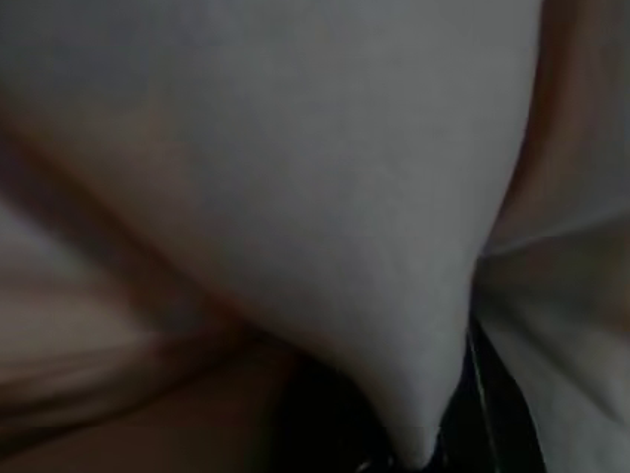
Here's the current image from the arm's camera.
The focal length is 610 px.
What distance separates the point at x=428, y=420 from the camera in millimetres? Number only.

70

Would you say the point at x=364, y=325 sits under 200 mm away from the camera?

yes

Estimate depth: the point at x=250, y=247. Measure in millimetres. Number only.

62

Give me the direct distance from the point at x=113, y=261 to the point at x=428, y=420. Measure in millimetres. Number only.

41

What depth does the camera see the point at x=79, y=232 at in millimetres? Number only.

69

